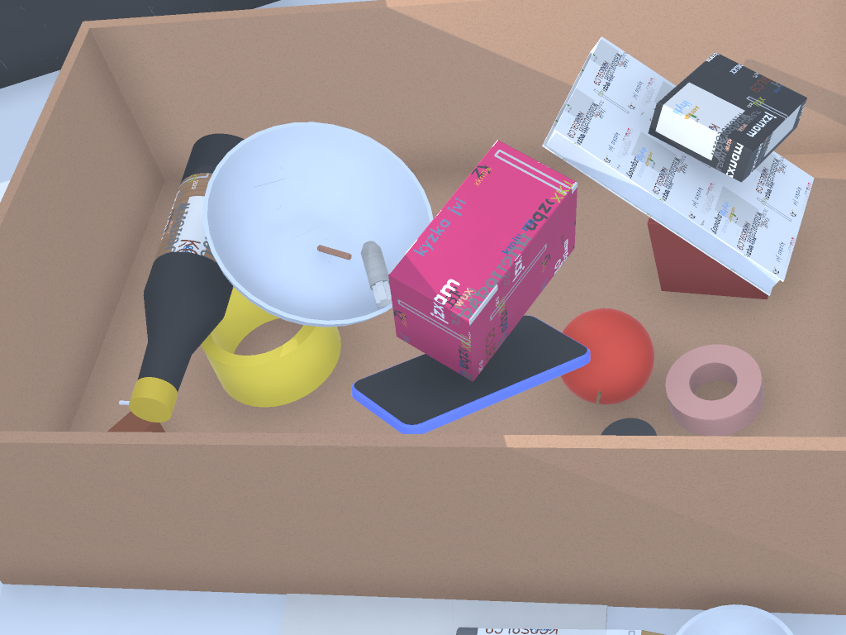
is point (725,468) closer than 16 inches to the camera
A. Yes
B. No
B.
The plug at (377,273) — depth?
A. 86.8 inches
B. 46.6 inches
B.
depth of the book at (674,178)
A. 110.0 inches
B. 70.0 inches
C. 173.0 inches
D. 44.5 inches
D.
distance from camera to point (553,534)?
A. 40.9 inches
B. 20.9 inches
A.
